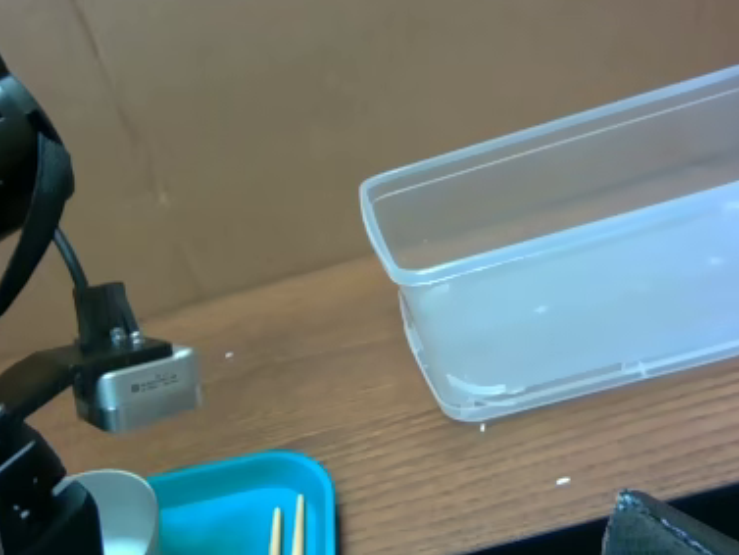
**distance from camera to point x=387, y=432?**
Its depth is about 15.6 in.

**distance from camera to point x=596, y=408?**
Its depth is about 14.7 in.

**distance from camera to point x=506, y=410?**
Its depth is about 15.1 in.

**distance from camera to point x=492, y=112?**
Its depth is about 23.4 in.

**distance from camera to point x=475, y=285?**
Its depth is about 13.4 in.

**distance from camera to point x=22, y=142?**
Its depth is about 7.9 in.

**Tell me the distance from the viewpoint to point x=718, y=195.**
Somewhere near 12.9 in.

